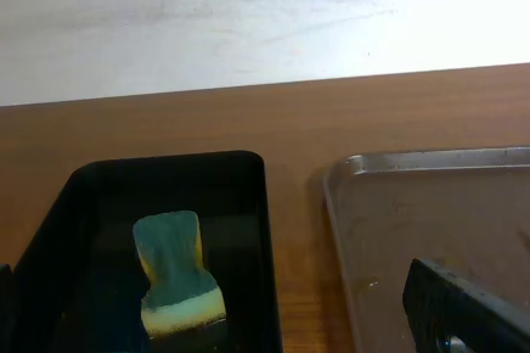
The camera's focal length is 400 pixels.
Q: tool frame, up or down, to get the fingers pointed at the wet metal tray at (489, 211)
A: Move down.
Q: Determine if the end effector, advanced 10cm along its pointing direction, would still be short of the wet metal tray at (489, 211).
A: Yes.
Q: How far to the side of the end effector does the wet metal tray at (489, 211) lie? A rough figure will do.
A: Something like 23cm right.
